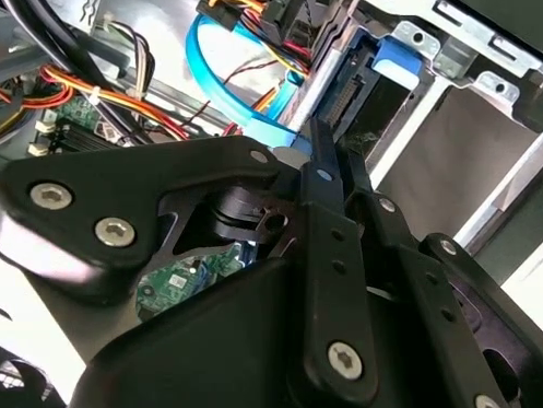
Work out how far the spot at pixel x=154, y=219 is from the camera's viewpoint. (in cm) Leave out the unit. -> 8.0
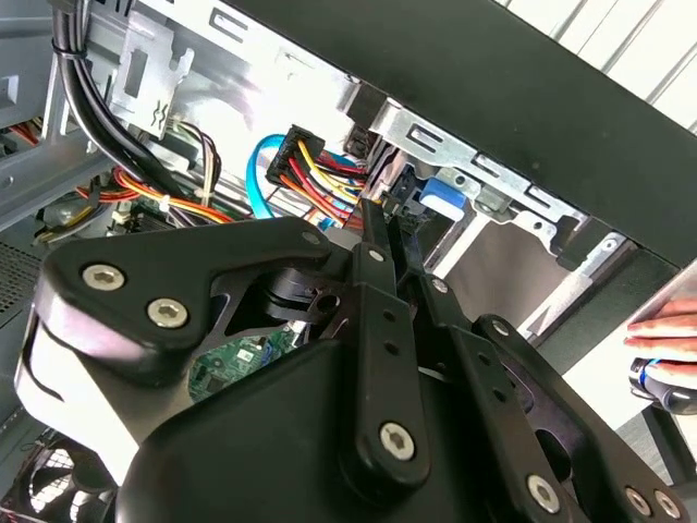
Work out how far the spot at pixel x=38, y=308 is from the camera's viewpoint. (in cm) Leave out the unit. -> 6.9
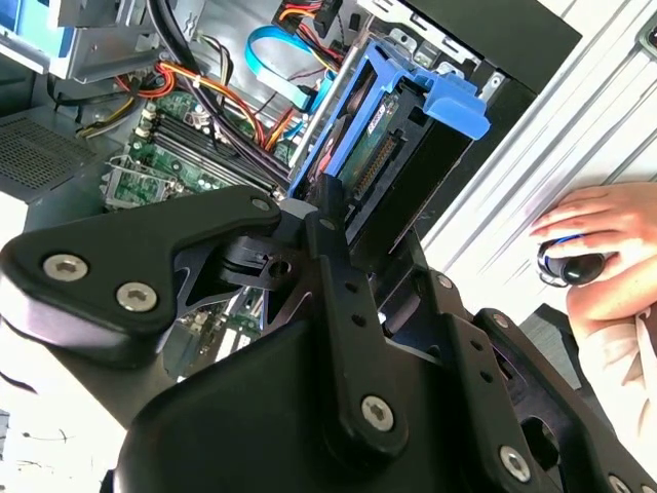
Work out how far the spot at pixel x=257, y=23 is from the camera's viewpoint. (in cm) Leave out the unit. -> 37.3
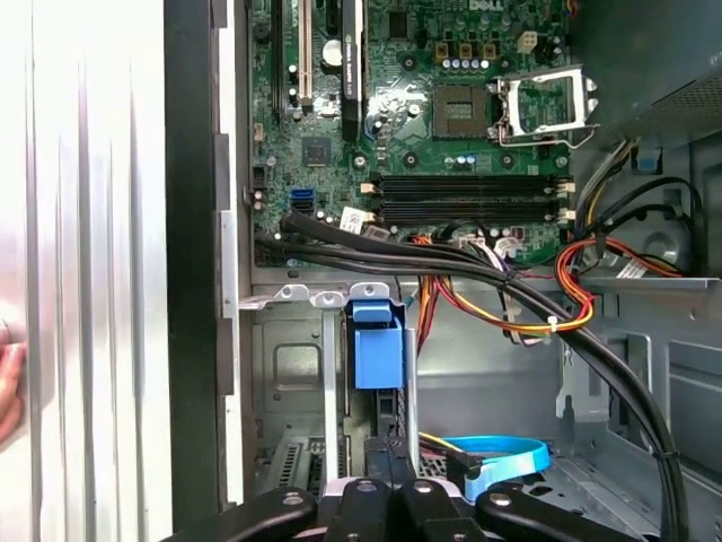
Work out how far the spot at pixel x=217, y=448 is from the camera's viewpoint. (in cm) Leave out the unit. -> 17.7
